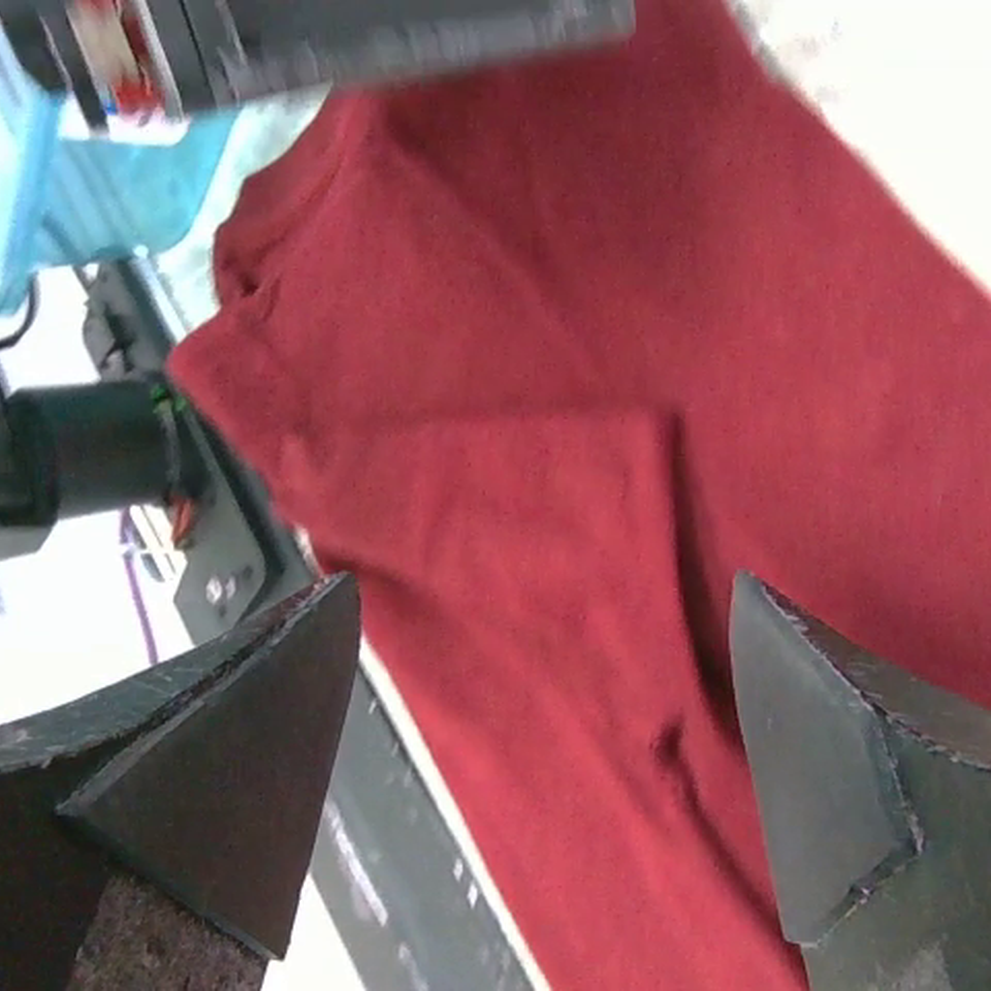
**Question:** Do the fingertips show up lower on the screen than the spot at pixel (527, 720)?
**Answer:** No.

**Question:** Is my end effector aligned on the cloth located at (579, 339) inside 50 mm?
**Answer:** Yes.

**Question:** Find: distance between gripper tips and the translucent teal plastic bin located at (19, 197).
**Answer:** 268 mm.

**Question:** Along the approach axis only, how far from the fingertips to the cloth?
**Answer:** 101 mm.

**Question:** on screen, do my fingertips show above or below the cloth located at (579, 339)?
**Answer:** Below.

